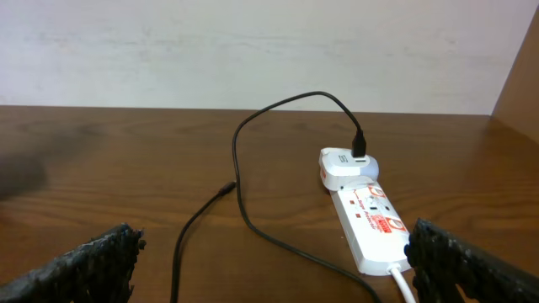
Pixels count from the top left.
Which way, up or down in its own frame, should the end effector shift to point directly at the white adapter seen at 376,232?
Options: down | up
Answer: down
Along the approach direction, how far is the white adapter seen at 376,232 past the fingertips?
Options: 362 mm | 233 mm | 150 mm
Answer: 150 mm
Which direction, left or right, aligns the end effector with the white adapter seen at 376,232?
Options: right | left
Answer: right
